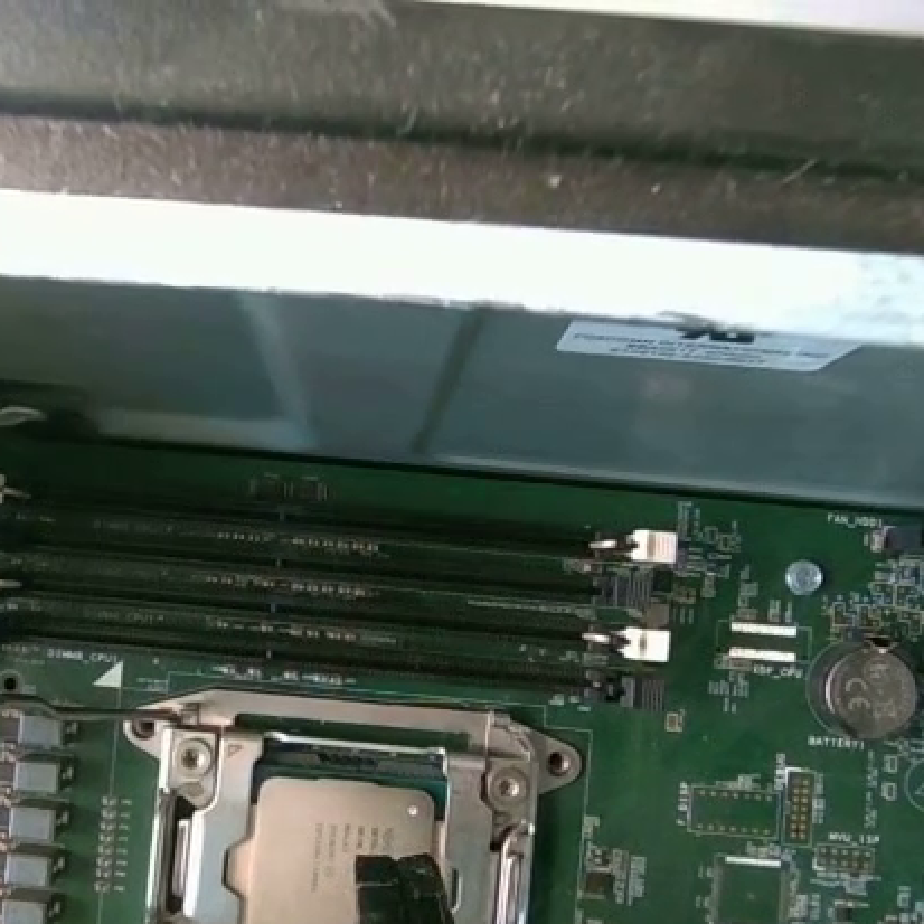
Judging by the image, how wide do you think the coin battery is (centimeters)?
2.3 centimeters
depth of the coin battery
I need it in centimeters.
19.2 centimeters
